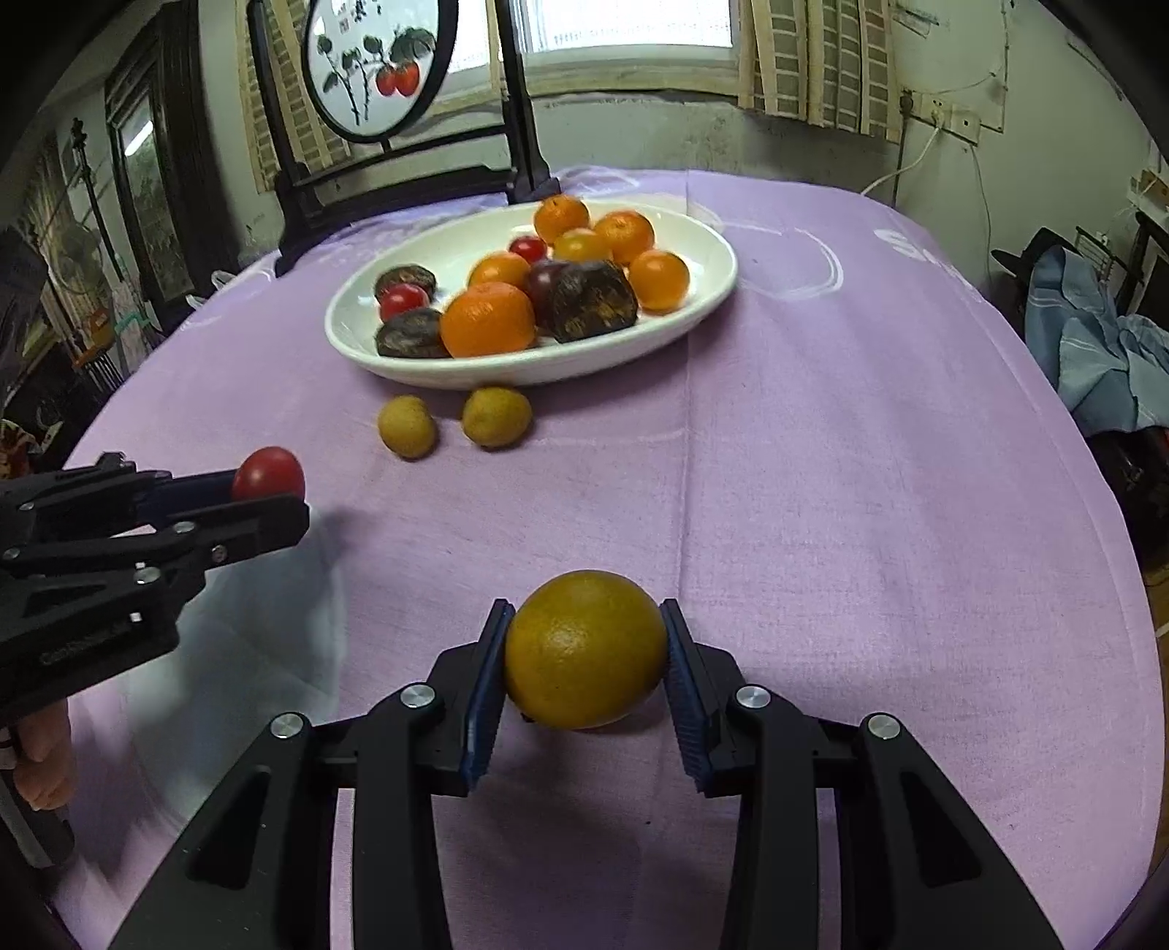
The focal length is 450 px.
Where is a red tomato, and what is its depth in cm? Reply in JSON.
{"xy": [269, 470], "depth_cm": 12.4}
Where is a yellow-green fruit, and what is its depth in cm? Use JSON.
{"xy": [408, 430], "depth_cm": 17.8}
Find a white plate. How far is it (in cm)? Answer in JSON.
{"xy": [448, 248], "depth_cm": 31.1}
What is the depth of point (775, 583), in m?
0.134
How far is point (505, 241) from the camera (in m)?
0.320
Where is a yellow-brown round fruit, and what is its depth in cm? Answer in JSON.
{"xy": [586, 641], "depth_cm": 9.2}
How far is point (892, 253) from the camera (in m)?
0.279
